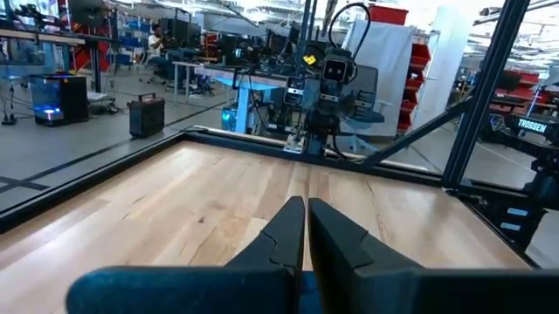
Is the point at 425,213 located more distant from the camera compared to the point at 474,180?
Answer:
no
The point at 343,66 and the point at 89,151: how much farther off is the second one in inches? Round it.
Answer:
84 inches
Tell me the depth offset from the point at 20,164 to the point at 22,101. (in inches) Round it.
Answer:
43 inches
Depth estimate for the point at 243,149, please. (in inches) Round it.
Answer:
31 inches
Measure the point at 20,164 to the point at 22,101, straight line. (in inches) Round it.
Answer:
65 inches
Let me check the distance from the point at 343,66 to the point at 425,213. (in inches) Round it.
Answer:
13 inches
